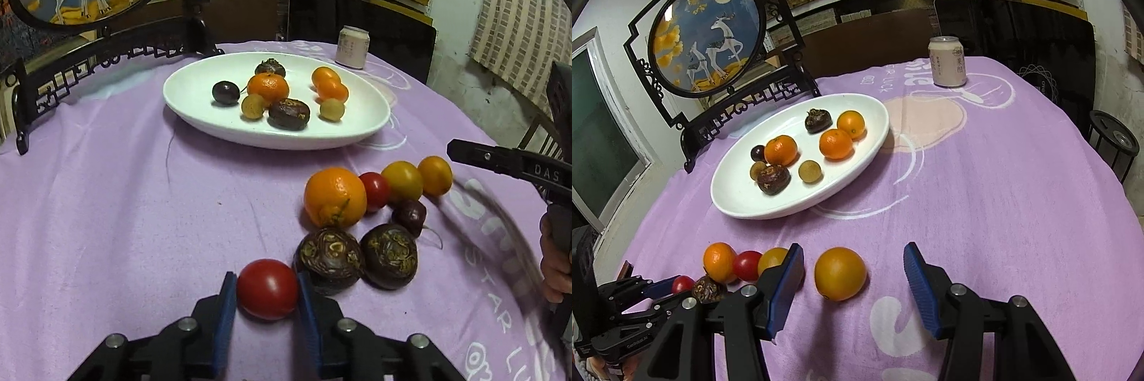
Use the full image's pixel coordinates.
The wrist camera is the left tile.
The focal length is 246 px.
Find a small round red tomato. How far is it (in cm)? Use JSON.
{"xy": [267, 295], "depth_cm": 10.6}
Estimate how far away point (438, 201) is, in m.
0.188
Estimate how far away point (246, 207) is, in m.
0.168
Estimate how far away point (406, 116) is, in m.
0.291
